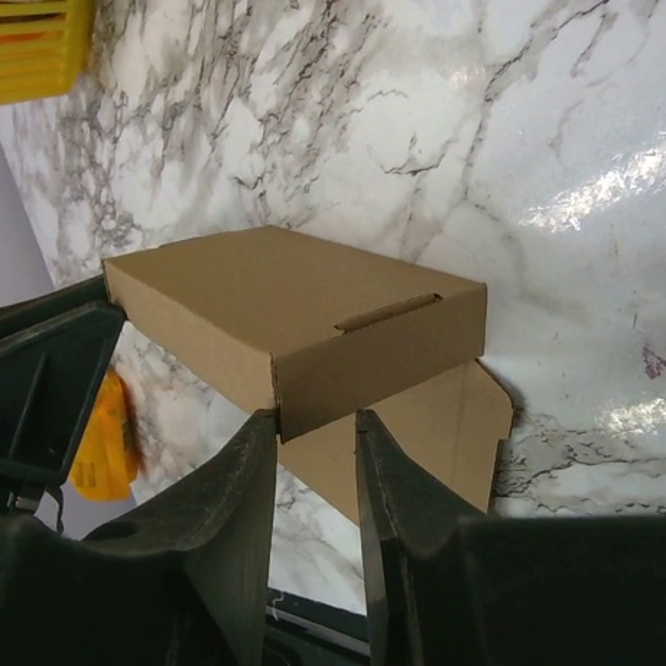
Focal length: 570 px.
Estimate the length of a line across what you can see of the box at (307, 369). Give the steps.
Real span ≈ 14.2 cm
Edge pixels: (131, 321), (509, 425)
Span in pixels = √((509 - 131)² + (425 - 321)²) = 392 px
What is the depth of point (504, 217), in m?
0.172
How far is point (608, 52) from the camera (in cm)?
13.5
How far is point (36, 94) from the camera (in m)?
0.400
